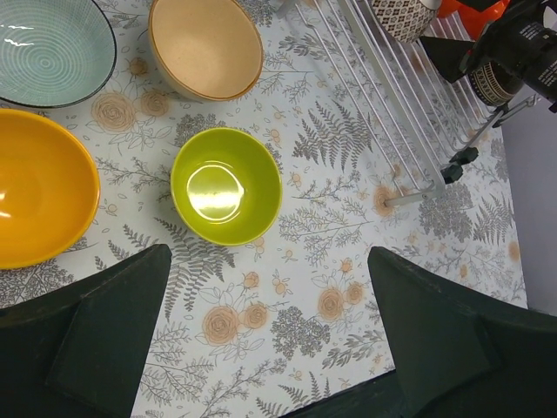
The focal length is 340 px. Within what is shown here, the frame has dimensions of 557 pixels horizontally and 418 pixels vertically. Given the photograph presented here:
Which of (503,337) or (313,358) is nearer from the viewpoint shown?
(503,337)

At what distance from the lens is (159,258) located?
0.455 ft

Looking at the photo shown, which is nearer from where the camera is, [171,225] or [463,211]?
[171,225]

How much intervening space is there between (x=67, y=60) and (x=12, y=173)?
11.2cm

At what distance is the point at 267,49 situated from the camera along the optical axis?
1.386ft

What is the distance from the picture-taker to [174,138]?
0.35 meters

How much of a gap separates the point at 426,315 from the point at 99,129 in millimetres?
320

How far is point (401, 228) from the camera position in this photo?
1.664 feet

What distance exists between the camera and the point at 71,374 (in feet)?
0.26

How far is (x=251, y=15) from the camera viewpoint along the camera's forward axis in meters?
0.41

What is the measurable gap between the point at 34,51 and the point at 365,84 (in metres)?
0.41

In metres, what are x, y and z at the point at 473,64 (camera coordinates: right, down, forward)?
(0.274, -0.201, 0.460)

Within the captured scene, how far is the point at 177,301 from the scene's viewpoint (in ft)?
1.10

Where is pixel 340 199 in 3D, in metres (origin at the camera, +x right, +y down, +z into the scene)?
(0.092, -0.016, 0.454)

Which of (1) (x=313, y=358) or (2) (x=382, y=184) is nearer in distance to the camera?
(1) (x=313, y=358)

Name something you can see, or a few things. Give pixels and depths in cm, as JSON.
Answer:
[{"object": "dark patterned bowl", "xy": [493, 83], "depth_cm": 53.5}, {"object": "lime bowl", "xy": [226, 185], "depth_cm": 36.7}]

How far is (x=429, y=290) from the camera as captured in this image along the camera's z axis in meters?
0.09

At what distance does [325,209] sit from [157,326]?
240 millimetres
